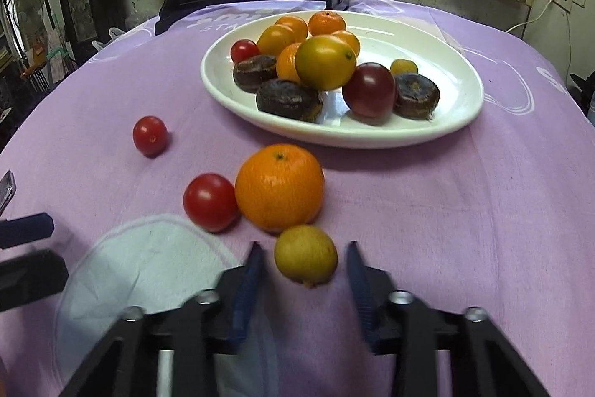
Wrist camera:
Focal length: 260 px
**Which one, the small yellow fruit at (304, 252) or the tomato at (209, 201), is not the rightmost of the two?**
The tomato.

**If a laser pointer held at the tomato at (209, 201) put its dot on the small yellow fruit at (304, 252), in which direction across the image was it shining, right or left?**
Right.

